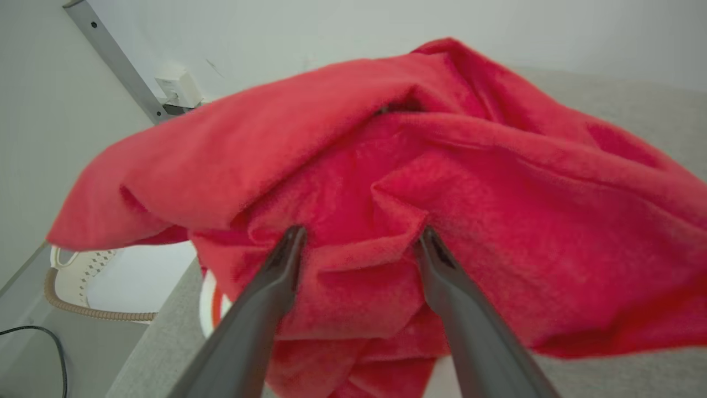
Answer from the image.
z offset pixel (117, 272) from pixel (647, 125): 33.2 centimeters
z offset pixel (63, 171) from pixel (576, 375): 46.6 centimeters
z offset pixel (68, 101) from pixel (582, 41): 12.7 centimeters
